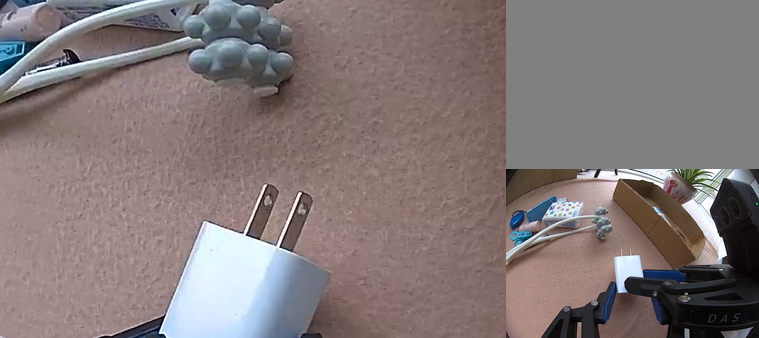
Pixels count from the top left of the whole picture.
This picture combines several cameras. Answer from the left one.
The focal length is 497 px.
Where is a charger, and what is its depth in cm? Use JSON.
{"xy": [245, 307], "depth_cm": 11.4}
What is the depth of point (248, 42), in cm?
14.2
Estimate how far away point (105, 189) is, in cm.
19.7
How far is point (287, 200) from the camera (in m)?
0.160
